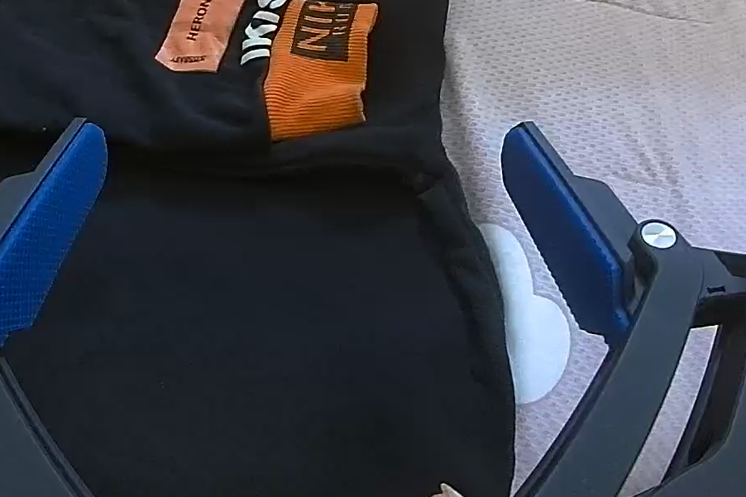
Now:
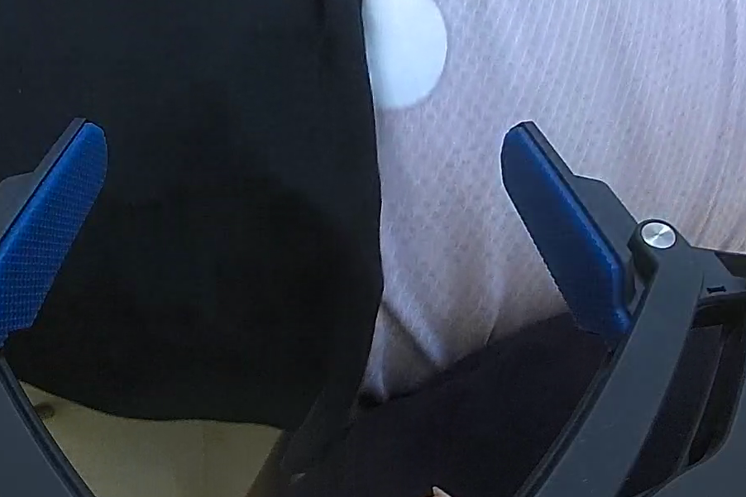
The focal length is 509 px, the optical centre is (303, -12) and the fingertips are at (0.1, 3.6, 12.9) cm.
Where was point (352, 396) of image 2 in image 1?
out of view
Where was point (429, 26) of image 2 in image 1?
[557, 331]
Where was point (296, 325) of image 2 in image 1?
out of view
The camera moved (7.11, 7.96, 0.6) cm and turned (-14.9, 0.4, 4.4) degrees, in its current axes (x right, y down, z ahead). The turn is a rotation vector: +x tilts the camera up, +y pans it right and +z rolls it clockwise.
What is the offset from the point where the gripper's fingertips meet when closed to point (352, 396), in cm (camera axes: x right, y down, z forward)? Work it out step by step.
Same point in image 1: out of view, so can't triangulate
Estimated depth: about 13.5 cm
Right of the camera: about 1.7 cm
Down from the camera: about 14.3 cm
From the fingertips = (right, down, depth) - fingertips = (1.7, 14.3, 13.5) - (0.1, 3.6, 12.9) = (1.6, 10.7, 0.6) cm
Between the fingers? no
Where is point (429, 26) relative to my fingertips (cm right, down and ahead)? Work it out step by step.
Same point in image 1: (557, 331)
Lens distortion: too large to triangulate
Estimated depth: about 18.9 cm
Right of the camera: about 4.8 cm
Down from the camera: about 1.5 cm
From the fingertips = (right, down, depth) - fingertips = (4.8, 1.5, 18.9) - (0.1, 3.6, 12.9) = (4.7, -2.1, 6.0) cm
Between the fingers? no
